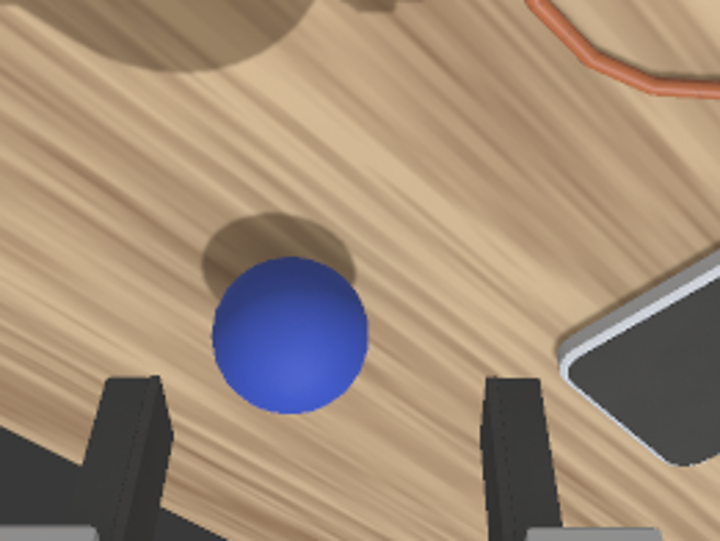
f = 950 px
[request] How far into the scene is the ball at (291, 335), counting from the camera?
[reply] Approx. 22.4 cm.
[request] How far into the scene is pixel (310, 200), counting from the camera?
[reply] Approx. 24.0 cm.
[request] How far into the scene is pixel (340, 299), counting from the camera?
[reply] Approx. 23.2 cm.
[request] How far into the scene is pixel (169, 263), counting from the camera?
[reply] Approx. 25.4 cm.
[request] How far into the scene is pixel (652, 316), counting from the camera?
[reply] Approx. 25.5 cm.
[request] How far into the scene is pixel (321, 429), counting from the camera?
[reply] Approx. 30.1 cm.
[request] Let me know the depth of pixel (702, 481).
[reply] Approx. 32.0 cm.
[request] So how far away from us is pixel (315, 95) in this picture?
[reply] Approx. 21.9 cm.
